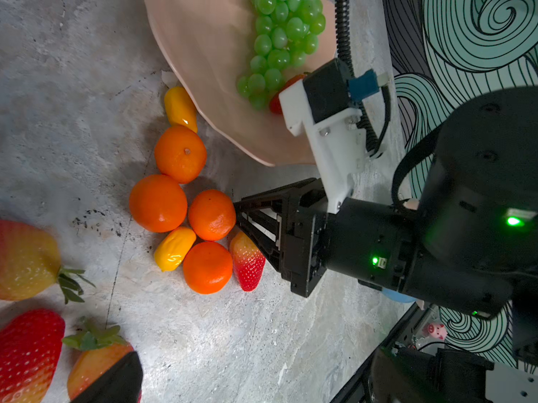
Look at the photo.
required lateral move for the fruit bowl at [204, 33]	left
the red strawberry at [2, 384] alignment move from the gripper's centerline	left 132 millimeters / down 39 millimeters
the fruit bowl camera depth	243 millimeters
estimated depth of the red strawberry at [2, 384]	126 millimeters
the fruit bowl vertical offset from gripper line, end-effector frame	up 137 millimeters
